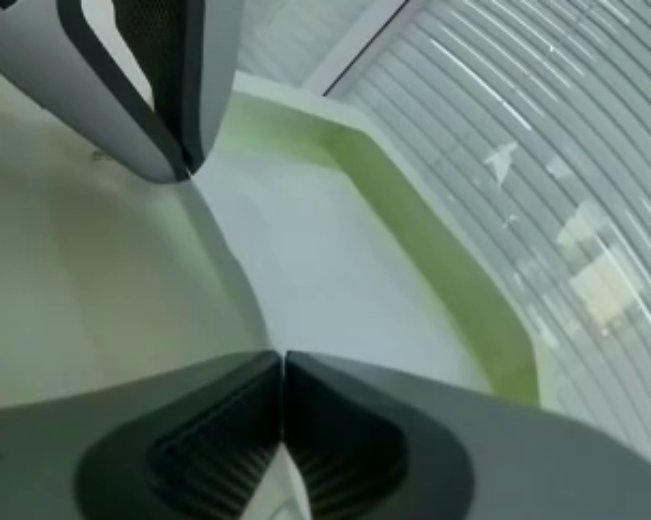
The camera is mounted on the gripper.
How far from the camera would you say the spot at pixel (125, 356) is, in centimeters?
about 12.4 cm

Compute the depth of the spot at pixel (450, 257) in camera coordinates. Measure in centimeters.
about 27.7 cm

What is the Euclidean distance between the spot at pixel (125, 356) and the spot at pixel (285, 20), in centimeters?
about 43.2 cm

